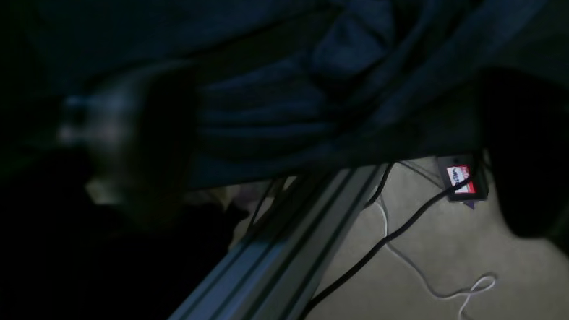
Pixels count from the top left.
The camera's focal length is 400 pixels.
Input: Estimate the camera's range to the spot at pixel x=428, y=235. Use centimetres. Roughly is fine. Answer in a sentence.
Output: The distance from the camera to the spot at pixel x=428, y=235 is 113 cm.
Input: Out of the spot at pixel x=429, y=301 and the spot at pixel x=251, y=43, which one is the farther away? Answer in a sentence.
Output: Comparing the spot at pixel x=429, y=301 with the spot at pixel x=251, y=43, the object at greater depth is the spot at pixel x=429, y=301.
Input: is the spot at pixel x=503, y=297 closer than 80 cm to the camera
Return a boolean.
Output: false
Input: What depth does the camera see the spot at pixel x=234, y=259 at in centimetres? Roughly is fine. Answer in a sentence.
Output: The distance between the camera and the spot at pixel x=234, y=259 comes out to 37 cm.
